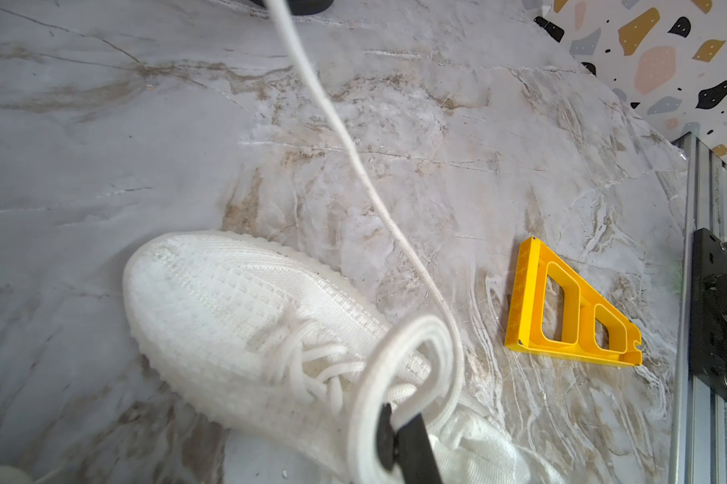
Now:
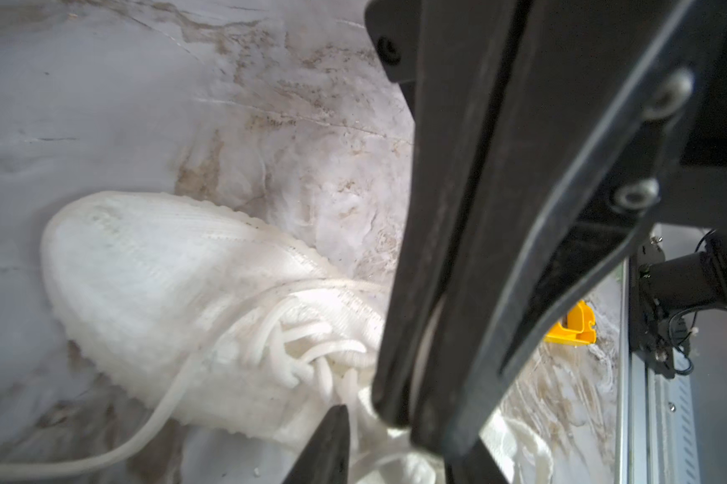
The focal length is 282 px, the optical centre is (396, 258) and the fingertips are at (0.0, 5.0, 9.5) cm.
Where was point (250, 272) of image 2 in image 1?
[279, 297]
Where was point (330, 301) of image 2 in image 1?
[348, 322]
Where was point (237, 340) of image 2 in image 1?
[266, 358]
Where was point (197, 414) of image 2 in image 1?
[234, 420]
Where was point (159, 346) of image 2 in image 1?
[203, 363]
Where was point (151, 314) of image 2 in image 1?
[199, 335]
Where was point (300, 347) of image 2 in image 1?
[319, 366]
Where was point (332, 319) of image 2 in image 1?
[349, 341]
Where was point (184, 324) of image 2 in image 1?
[225, 343]
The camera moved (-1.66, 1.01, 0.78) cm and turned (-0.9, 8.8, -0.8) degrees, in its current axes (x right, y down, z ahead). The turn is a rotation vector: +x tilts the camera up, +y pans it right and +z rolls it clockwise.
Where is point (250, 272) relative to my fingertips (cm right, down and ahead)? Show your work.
In image 1: (279, 297)
Lens distortion: small
Without the rotation = (279, 297) rotated by (0.9, -8.8, 0.8) degrees = (224, 293)
Disparity in x = 224 - 250 = -26 px
Pixels from centre = 224 - 396 = -172 px
Depth = (focal length * move right - pixels from centre * move ahead) / disparity = (282 * (-1.66) - (-172) * 0.78) / (-26) = (-468.12 - (-134.16)) / (-26) = -333.96 / (-26) = 12.8 cm
Right of the camera = (x - centre x) * depth / focal length = (250 - 396) * 12.8 / 282 = -6.6 cm
Down from the camera = (y - centre y) * depth / focal length = (272 - 258) * 12.8 / 282 = 0.6 cm
Offset = (right, down, depth) - fingertips = (-6.6, 0.6, 12.8) - (0.0, 5.0, 9.5) = (-6.6, -4.4, 3.3) cm
Between the fingers? no
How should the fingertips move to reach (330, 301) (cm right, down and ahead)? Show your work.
In image 1: (348, 322)
Lens distortion: small
Without the rotation = (348, 322) rotated by (0.9, -8.8, 0.8) degrees = (301, 319)
Disparity in x = 301 - 330 = -29 px
Pixels from centre = 301 - 396 = -95 px
Depth = (focal length * move right - pixels from centre * move ahead) / disparity = (282 * (-1.66) - (-95) * 0.78) / (-29) = (-468.12 - (-74.1)) / (-29) = -394.02 / (-29) = 13.6 cm
Right of the camera ≈ -3.1 cm
Down from the camera ≈ 1.9 cm
Offset = (right, down, depth) - fingertips = (-3.1, 1.9, 13.6) - (0.0, 5.0, 9.5) = (-3.1, -3.1, 4.1) cm
Between the fingers? no
